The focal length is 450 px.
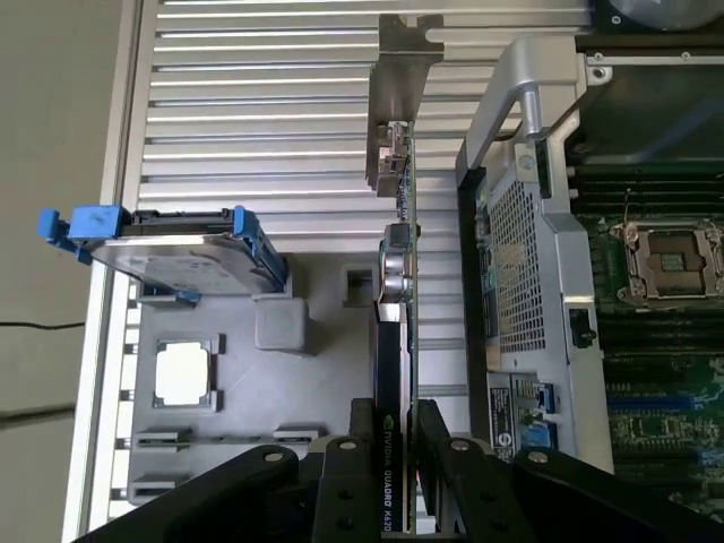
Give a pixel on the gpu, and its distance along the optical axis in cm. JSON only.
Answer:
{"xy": [393, 339], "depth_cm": 16.3}

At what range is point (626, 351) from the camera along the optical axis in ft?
1.186

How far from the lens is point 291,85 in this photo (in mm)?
442

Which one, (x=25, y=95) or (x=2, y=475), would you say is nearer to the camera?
(x=2, y=475)

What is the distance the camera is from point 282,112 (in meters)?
0.435

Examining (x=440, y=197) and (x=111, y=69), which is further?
(x=111, y=69)

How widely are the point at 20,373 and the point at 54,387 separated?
0.366 feet

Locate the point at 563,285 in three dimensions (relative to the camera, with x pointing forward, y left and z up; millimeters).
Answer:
(225, -102, -5)

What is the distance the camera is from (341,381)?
37.8cm

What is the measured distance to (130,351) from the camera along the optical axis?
0.393 meters

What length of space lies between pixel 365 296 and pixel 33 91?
1.624 m

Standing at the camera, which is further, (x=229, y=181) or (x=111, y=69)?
(x=111, y=69)

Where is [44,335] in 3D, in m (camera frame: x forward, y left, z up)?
(1.268, 0.913, -0.170)

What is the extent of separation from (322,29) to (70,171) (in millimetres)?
1267

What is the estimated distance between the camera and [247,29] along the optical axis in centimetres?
45.7

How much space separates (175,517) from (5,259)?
64.10 inches

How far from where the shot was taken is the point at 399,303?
6.53 inches

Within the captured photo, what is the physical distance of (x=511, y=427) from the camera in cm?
35.5
